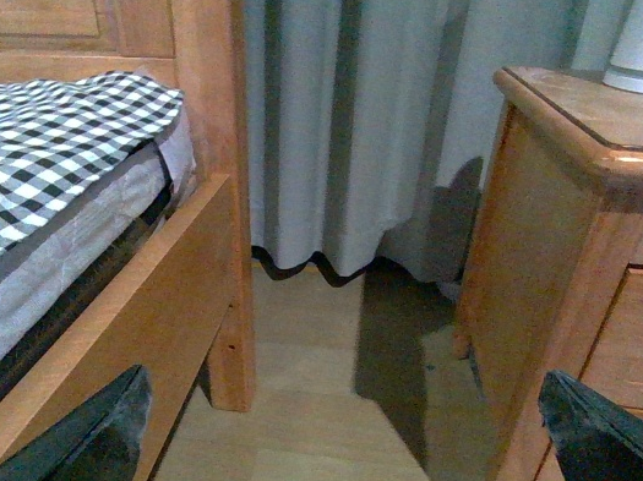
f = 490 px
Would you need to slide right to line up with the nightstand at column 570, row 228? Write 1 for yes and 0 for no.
1
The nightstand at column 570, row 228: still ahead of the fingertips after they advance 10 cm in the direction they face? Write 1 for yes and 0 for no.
1
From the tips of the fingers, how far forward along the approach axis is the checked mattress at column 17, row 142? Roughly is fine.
10 in
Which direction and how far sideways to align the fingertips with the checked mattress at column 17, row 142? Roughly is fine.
left: 8 in
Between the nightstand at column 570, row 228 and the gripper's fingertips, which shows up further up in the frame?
the nightstand at column 570, row 228
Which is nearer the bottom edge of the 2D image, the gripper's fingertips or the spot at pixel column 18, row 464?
the spot at pixel column 18, row 464
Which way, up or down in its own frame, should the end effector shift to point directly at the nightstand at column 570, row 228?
down
